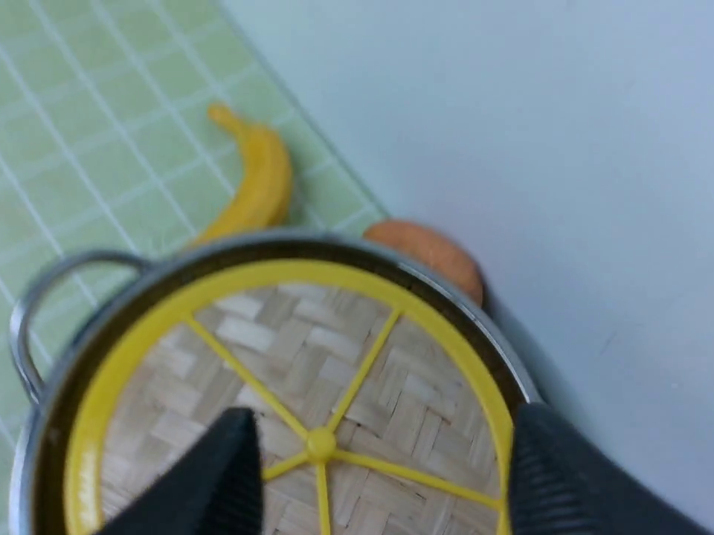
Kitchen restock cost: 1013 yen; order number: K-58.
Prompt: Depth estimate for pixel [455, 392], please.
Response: 354 mm.

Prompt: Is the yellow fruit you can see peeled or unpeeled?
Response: The yellow fruit is unpeeled.

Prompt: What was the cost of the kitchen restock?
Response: 1013 yen

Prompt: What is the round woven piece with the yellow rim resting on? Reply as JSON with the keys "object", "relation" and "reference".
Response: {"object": "round woven piece", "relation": "on", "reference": "metal pot"}

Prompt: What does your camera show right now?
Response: A metal pot with a handle is topped by a round woven piece with yellow spokes, with a banana and a brown rounded object behind it on a green tiled surface beside a pale wall.

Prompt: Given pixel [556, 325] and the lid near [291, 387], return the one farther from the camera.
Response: Pixel [556, 325].

